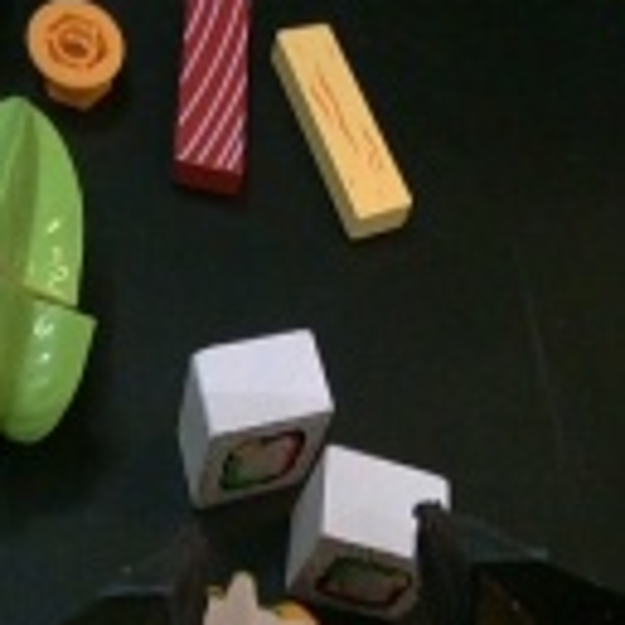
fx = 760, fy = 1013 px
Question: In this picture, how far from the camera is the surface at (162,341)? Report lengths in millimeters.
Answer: 257 mm

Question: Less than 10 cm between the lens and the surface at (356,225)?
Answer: no

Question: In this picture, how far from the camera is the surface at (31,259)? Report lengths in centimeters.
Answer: 21.9 cm

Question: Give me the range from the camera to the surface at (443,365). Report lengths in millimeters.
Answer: 285 mm

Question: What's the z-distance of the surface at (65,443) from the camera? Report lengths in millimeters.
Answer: 233 mm

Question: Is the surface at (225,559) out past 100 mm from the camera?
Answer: yes

